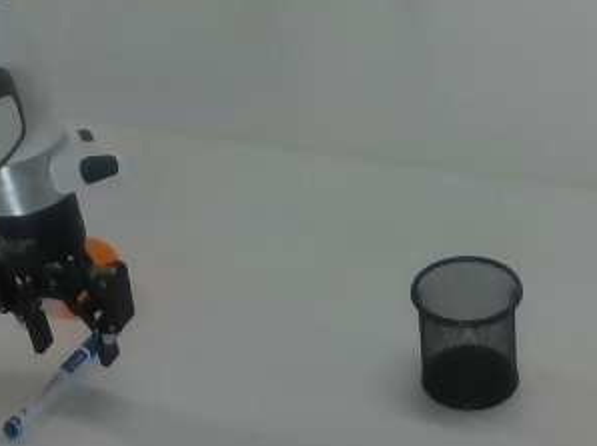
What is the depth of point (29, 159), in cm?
94.2
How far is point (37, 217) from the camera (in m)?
0.979
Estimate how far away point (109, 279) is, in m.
1.004
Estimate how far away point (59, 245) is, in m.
0.994
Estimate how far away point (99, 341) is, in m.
1.050
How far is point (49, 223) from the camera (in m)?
0.980
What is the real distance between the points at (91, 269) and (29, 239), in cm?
6.2
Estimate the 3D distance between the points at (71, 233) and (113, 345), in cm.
11.7
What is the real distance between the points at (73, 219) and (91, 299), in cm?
8.0
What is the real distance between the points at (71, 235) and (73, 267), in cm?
2.9
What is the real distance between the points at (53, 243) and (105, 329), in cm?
9.9
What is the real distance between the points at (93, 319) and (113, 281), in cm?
4.9
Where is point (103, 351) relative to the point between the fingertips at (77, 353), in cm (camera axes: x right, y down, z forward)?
2.7, -0.6, -3.5
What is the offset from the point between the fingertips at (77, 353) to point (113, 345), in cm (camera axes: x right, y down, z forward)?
3.6, -1.1, -3.5
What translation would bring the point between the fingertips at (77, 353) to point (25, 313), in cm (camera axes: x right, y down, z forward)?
-4.3, -3.8, -1.9
